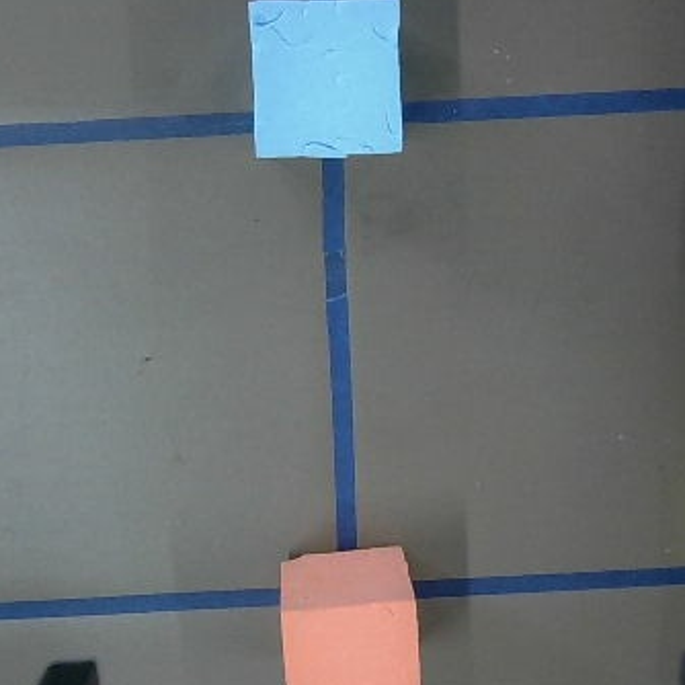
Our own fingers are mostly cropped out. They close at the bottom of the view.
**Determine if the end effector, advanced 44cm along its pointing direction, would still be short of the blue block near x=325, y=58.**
no

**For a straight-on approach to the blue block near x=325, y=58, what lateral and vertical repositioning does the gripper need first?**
0.8cm to the left and 14.1cm up

